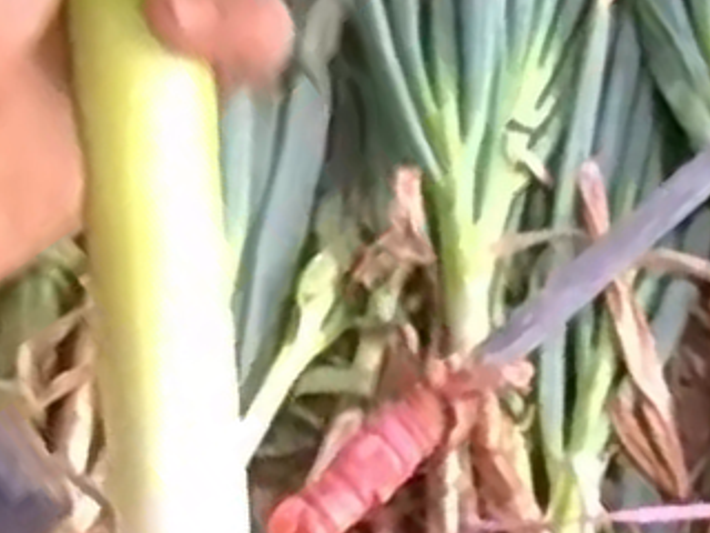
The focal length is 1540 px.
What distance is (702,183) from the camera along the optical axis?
952 millimetres

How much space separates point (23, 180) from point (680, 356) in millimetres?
724

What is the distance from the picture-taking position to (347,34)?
103.5 centimetres

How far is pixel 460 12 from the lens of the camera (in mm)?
1066

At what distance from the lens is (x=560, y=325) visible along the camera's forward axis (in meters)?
0.89

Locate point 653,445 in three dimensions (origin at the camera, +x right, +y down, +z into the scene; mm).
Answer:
(171, 102, 872)

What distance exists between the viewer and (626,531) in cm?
82.2

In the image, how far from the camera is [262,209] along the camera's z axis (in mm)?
931

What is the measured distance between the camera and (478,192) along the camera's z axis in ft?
3.10

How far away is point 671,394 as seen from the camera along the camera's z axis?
888 millimetres

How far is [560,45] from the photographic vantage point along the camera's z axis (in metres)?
1.07

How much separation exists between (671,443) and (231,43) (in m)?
0.66

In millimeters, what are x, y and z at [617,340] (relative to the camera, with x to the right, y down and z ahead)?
(154, 43, 896)

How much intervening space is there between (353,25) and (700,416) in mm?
346

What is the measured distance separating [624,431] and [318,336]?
18.5 centimetres

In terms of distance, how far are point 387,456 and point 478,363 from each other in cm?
7.8

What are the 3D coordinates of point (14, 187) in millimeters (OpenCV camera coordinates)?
(-53, -12, 249)

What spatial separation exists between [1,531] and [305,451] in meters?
0.67
